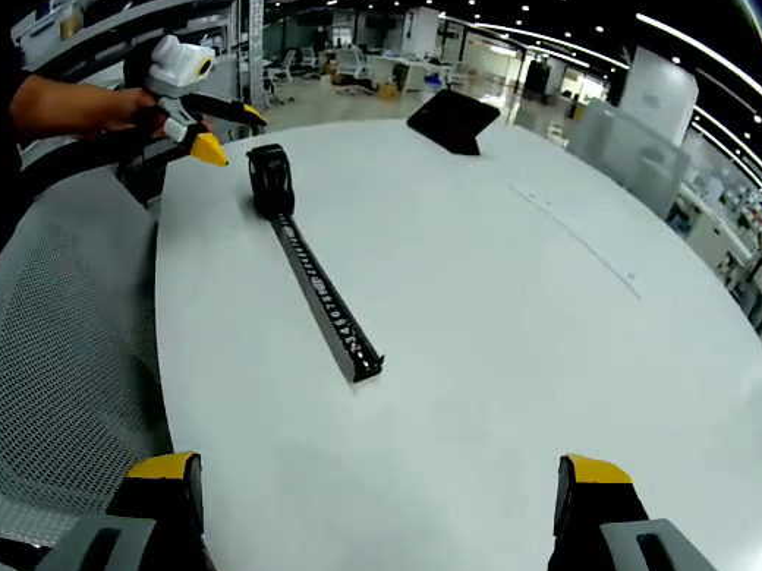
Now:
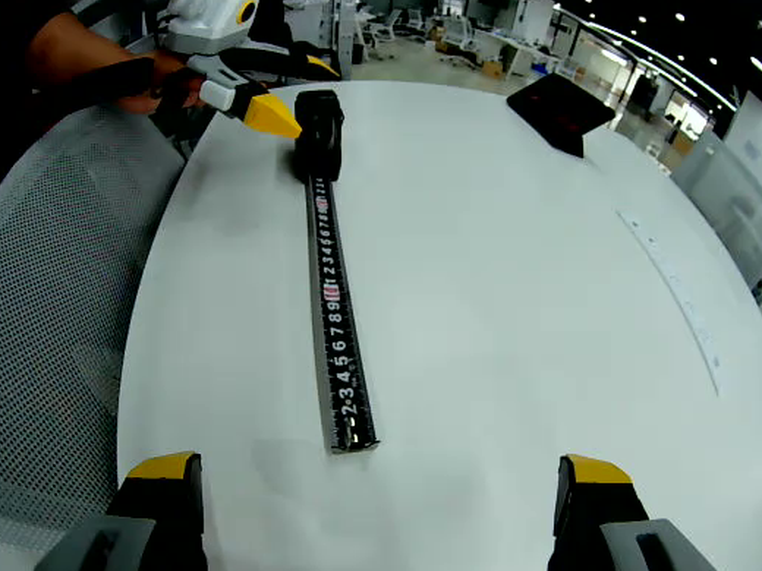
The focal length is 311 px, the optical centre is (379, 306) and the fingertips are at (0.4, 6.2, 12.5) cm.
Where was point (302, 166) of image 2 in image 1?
[264, 207]
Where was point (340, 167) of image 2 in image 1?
[294, 204]
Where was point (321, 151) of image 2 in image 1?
[278, 193]
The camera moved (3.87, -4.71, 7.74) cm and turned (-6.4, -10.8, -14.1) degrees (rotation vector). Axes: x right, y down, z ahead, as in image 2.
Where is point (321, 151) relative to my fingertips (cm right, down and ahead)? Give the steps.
In image 1: (278, 193)
Lens distortion: large, but it has little effect on this depth
With the camera's turn undone = (278, 193) rotated by (6.4, 10.8, 14.1) degrees = (371, 142)
Parallax in x = 371 - 321 = 50 px
Pixels from centre = 371 - 379 = -8 px
Depth = (focal length * move right - pixels from centre * move ahead) / parallax = (311 * 3.87 - (-8) * 7.74) / 50 = (1203.57 - (-61.92)) / 50 = 1265.49 / 50 = 25.3 cm
Right of the camera: about -5.2 cm
Down from the camera: about -14.1 cm
Offset = (right, down, depth) - fingertips = (-5.2, -14.1, 25.3) - (0.4, 6.2, 12.5) = (-5.6, -20.3, 12.8) cm
Between the fingers? no
